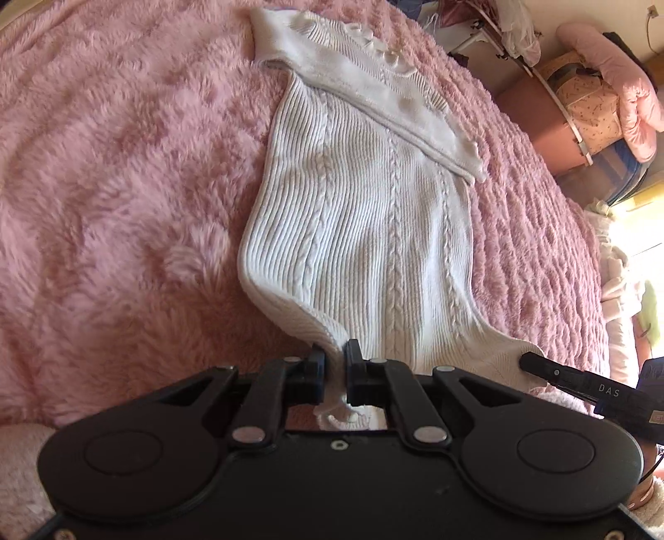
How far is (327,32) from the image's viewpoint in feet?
1.144

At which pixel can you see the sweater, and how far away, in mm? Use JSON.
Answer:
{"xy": [357, 233], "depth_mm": 262}

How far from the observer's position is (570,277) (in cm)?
74.0

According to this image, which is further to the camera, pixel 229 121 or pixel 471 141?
pixel 471 141

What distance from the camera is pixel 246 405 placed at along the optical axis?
69 millimetres

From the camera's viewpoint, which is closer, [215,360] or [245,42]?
[215,360]

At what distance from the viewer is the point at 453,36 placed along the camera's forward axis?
130.5cm

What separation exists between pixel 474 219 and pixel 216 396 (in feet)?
1.408

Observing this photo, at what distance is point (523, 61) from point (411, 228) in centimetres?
161.2

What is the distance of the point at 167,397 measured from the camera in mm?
69

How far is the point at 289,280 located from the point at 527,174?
2.814 ft

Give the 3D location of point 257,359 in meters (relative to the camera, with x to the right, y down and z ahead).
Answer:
(-0.052, 0.055, 0.181)

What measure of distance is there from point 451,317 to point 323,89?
28.6 centimetres

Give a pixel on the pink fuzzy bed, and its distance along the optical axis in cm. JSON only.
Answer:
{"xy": [125, 187], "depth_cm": 15.1}

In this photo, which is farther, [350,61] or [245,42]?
[350,61]

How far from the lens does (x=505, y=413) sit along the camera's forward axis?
6.2 cm

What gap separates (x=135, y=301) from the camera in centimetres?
14.2

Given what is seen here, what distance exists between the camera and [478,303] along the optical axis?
0.366 meters

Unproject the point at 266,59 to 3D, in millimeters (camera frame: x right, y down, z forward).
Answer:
(-80, -223, 266)
